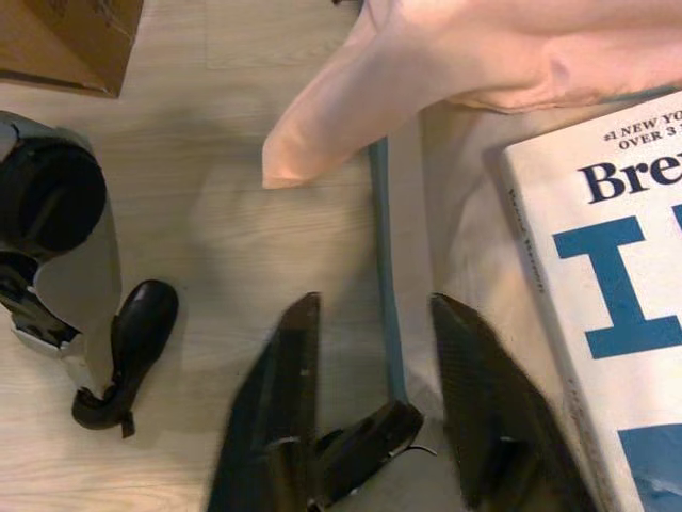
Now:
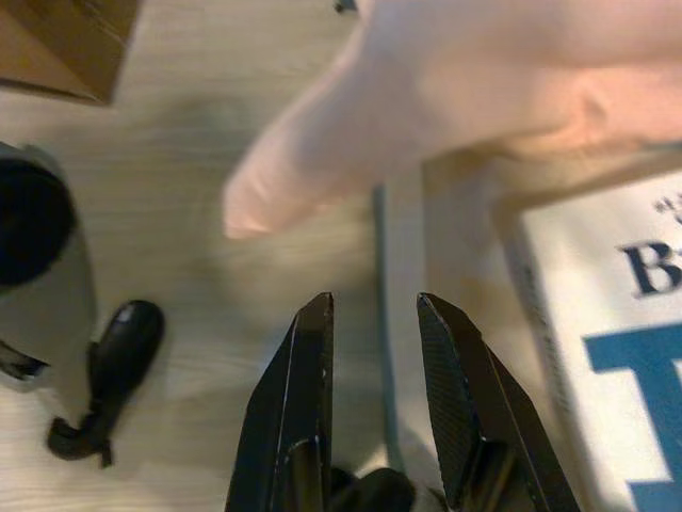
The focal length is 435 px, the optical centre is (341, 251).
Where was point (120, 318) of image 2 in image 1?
[137, 296]
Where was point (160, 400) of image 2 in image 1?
[176, 373]
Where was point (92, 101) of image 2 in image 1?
[101, 93]
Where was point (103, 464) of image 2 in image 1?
[125, 434]
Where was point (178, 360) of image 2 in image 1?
[192, 335]
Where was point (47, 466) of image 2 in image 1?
[73, 437]
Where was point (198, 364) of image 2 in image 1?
[211, 338]
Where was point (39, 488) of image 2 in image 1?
[66, 455]
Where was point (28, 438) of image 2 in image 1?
[55, 411]
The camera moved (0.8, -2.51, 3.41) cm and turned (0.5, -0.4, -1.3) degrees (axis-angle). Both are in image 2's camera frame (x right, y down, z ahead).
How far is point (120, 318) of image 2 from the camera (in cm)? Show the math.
In image 1: (137, 296)
Lens distortion: small
Without the rotation = (137, 296) rotated by (-0.5, 0.4, 1.3) degrees = (140, 295)
Disparity in y = 295 - 318 = -23 px
Pixels from centre = 295 - 251 = 44 px
Depth = (focal length * move down - pixels from centre * move ahead) / disparity = (435 * (-2.51) - 44 * 3.41) / (-23) = (-1091.85 - 150.04) / (-23) = -1241.89 / (-23) = 54.0 cm
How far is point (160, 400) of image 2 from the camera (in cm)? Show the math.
In image 1: (176, 373)
Lens distortion: small
Without the rotation = (176, 373) rotated by (-0.5, 0.4, 1.3) degrees = (176, 373)
Disparity in y = 373 - 400 = -27 px
Pixels from centre = 373 - 251 = 122 px
Depth = (focal length * move down - pixels from centre * move ahead) / disparity = (435 * (-2.51) - 122 * 3.41) / (-27) = (-1091.85 - 416.02) / (-27) = -1507.87 / (-27) = 55.8 cm
